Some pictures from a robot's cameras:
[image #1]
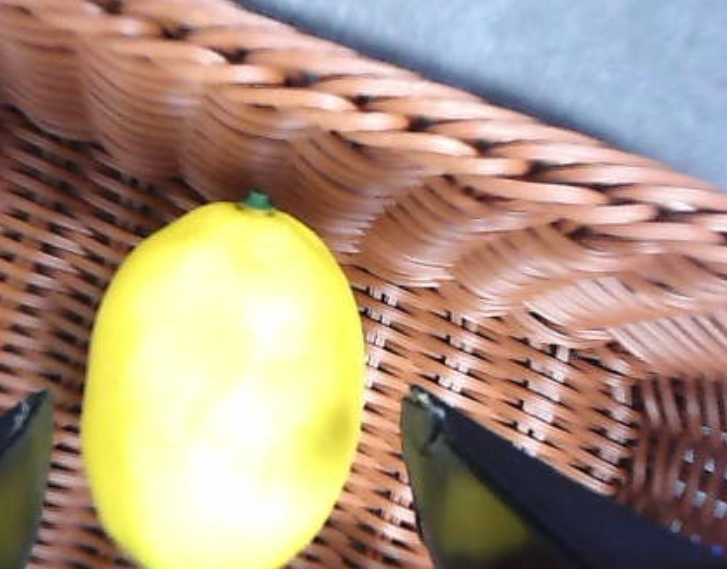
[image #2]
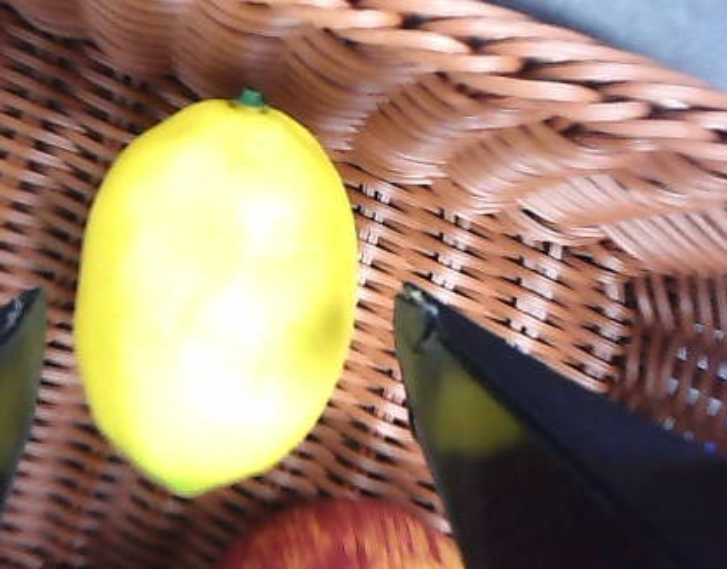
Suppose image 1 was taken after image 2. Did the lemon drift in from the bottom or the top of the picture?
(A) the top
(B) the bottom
A
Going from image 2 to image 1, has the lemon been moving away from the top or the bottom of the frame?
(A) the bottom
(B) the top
B
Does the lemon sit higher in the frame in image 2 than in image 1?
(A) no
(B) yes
B
